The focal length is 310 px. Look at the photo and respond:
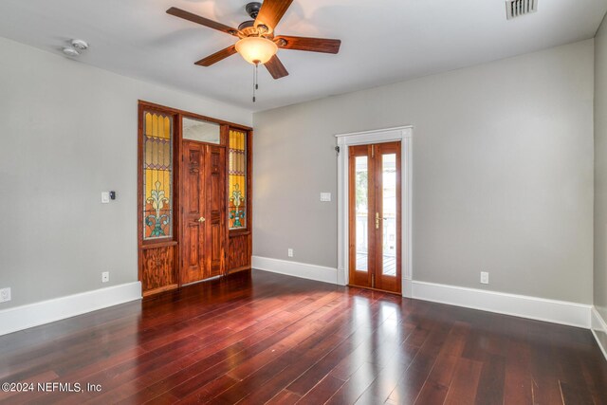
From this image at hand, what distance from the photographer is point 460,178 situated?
12.3ft

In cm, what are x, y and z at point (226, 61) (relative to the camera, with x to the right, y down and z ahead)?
(-87, -159, 350)

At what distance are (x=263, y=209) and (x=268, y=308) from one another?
226cm

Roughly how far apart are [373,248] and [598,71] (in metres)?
2.97

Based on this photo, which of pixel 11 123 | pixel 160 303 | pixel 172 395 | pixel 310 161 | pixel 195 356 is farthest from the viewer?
pixel 310 161

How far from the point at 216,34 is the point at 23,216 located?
8.76 feet

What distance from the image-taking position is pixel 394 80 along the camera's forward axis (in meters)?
4.07

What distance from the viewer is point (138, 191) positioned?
161 inches

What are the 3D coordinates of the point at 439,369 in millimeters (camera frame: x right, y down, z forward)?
(1042, 1278, 2383)

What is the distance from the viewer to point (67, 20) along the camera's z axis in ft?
8.90

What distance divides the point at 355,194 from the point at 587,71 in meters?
2.80

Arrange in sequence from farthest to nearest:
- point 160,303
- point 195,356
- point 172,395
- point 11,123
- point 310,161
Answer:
1. point 310,161
2. point 160,303
3. point 11,123
4. point 195,356
5. point 172,395

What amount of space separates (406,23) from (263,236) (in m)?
3.96

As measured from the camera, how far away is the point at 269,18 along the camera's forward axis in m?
2.20

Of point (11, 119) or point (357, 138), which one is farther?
point (357, 138)

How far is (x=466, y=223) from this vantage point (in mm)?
3711

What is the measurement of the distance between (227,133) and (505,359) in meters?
4.69

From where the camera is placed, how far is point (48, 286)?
331 cm

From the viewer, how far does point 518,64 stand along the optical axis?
340cm

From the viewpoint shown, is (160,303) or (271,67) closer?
(271,67)

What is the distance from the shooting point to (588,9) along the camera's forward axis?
2570 mm

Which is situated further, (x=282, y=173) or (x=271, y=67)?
(x=282, y=173)

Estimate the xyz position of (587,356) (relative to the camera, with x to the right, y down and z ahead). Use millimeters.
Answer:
(2340, 1266, 2564)
